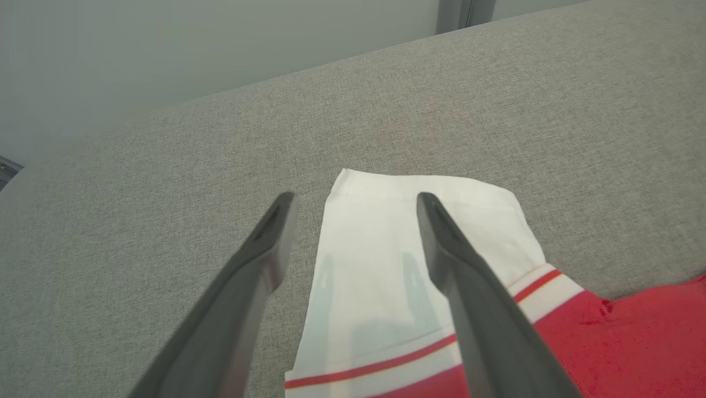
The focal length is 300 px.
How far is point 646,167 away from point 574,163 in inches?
1.71

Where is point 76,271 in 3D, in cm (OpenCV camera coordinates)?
(-19.8, 5.2, 20.5)

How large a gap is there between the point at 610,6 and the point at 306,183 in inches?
12.81

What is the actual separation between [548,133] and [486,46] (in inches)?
4.12

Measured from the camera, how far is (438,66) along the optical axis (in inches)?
9.82

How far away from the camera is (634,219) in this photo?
171 mm

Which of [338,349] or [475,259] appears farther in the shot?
[338,349]

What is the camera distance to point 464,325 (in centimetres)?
7.0

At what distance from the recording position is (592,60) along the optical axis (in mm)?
228

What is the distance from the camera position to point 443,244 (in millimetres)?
83

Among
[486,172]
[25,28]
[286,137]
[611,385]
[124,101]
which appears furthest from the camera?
[124,101]

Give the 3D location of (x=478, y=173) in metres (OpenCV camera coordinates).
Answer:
(0.081, -0.017, 0.194)

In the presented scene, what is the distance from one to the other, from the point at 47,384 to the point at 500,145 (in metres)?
0.33

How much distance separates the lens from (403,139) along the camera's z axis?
0.21 meters

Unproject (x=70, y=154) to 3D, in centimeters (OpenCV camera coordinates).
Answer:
(-27.0, -4.2, 26.9)

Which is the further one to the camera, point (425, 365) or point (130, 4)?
point (130, 4)

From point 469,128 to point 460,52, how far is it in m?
0.09

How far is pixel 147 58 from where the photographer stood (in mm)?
477

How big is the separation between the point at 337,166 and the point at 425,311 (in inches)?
4.23

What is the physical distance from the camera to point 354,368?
158 mm

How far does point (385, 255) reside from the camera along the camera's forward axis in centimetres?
17.5

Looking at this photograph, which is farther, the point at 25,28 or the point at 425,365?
the point at 25,28

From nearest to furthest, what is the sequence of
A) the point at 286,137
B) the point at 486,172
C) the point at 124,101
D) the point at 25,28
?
the point at 486,172 < the point at 286,137 < the point at 25,28 < the point at 124,101
